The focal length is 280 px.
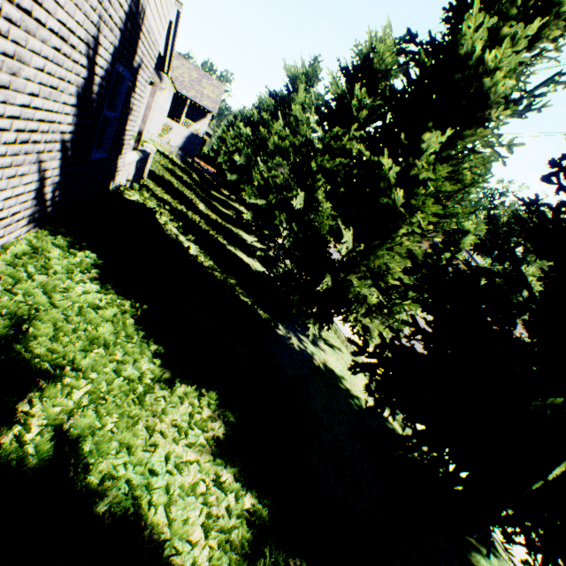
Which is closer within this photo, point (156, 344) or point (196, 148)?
point (156, 344)

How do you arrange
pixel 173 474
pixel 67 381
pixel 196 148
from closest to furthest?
1. pixel 67 381
2. pixel 173 474
3. pixel 196 148

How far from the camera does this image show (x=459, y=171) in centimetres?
678

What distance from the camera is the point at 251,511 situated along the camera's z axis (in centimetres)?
244

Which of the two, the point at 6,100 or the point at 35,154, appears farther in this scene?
the point at 35,154

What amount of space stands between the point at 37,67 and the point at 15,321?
2.34m

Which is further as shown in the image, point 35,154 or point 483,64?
point 483,64

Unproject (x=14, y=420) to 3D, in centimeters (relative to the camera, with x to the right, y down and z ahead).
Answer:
(-166, 85, 175)

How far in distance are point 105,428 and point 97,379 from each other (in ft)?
1.29

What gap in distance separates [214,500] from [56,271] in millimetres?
2818

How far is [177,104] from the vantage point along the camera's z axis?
38406 millimetres

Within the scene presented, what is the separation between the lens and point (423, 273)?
4066 mm

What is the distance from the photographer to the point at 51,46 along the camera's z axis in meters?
2.70

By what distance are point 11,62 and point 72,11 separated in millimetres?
1083

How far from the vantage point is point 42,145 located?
10.5 ft

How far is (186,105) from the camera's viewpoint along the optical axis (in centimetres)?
3872

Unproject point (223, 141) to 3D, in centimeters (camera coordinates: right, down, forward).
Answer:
(-1078, -2563, 5109)

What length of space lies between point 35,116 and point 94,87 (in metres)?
1.53

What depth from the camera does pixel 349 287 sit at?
670 cm

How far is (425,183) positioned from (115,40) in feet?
21.7

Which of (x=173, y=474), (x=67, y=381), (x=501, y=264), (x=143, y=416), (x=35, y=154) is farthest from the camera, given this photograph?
(x=35, y=154)

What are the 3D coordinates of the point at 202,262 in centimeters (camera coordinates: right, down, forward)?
(-205, -53, 726)

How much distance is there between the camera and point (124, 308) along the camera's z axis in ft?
11.4
